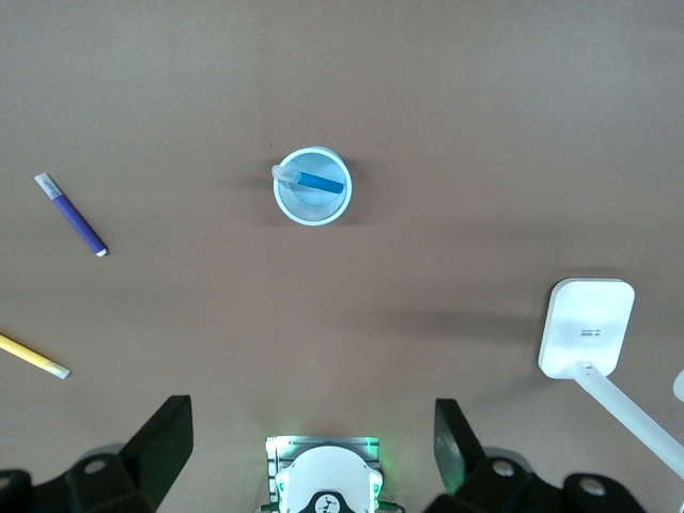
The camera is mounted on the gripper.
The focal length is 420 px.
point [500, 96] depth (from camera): 21.1 in
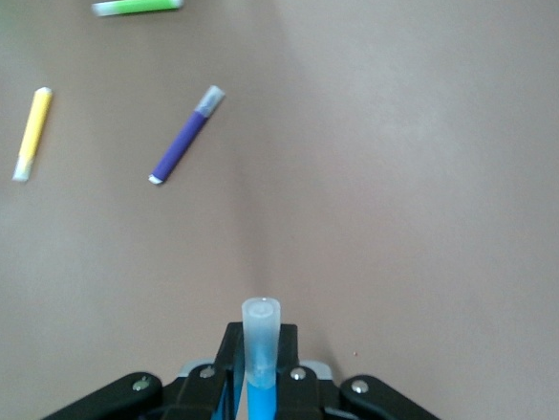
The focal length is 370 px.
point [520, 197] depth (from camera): 12.2 in
